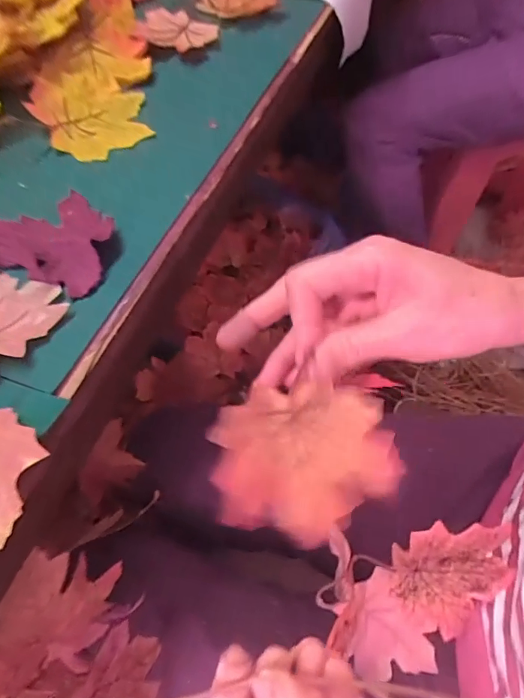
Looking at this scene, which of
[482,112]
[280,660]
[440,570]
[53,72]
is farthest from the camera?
[482,112]

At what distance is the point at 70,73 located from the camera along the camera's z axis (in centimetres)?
36.3

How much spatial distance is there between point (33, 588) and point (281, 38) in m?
0.500

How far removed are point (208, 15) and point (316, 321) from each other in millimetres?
372

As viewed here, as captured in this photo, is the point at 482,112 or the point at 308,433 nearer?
the point at 308,433

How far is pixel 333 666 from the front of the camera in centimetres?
20.6

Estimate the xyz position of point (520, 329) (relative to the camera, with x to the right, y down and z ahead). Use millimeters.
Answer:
(135, -10, 237)

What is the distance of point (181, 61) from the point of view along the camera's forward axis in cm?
38.9

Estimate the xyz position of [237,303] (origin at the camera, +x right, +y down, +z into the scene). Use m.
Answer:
(-0.045, -0.084, 0.837)

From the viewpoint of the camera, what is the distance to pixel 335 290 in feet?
0.763

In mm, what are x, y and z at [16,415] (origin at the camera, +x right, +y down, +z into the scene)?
(-117, 32, 216)

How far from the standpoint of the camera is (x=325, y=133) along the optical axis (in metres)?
0.786

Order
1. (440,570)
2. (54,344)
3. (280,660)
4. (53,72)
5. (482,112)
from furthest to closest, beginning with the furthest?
1. (482,112)
2. (53,72)
3. (440,570)
4. (54,344)
5. (280,660)

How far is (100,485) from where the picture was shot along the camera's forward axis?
1.337 feet

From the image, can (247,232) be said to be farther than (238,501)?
Yes

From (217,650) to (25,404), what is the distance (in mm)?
307

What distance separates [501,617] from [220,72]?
46.5 cm

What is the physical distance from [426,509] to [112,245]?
0.494m

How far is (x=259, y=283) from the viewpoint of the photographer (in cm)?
86.1

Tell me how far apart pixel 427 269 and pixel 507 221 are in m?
1.190

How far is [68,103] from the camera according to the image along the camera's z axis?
348mm

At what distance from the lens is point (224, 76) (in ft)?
1.315

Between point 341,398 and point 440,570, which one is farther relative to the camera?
point 440,570
